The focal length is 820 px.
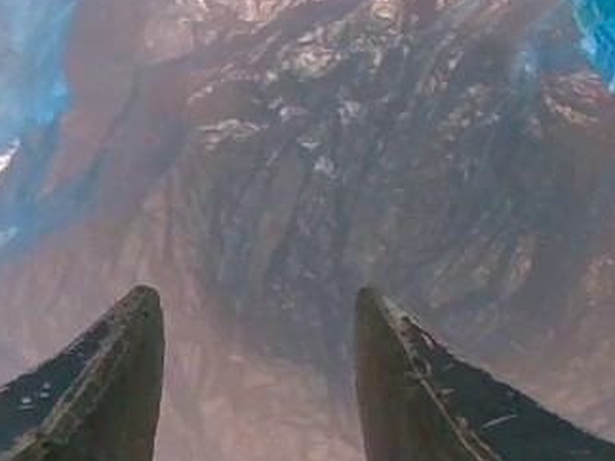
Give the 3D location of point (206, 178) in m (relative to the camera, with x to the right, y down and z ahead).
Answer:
(-0.023, -0.012, 0.182)

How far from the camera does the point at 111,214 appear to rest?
18.4cm

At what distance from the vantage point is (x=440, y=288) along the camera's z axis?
18.3cm

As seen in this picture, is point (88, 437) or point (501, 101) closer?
point (88, 437)

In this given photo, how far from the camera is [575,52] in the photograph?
0.19m

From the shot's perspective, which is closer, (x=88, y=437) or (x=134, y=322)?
(x=88, y=437)

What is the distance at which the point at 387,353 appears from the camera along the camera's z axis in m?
0.12

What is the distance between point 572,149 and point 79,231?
11.2cm

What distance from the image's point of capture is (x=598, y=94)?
0.610ft

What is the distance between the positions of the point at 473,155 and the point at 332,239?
0.04m

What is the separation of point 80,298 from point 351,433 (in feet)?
0.22

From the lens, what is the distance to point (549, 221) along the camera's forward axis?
184 mm

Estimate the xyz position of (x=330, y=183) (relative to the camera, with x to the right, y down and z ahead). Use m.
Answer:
(0.005, -0.010, 0.180)

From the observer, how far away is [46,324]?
7.21 inches

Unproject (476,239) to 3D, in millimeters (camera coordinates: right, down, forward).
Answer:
(37, 2, 183)

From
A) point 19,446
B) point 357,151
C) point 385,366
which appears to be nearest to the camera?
point 19,446

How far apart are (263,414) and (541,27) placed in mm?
106

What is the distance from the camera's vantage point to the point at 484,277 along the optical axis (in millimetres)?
183

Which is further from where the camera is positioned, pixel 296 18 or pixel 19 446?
pixel 296 18

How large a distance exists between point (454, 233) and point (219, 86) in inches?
2.41

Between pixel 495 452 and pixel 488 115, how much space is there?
0.385 ft

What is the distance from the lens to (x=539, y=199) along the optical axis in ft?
0.60

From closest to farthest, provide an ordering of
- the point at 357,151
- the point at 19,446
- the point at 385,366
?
the point at 19,446 → the point at 385,366 → the point at 357,151
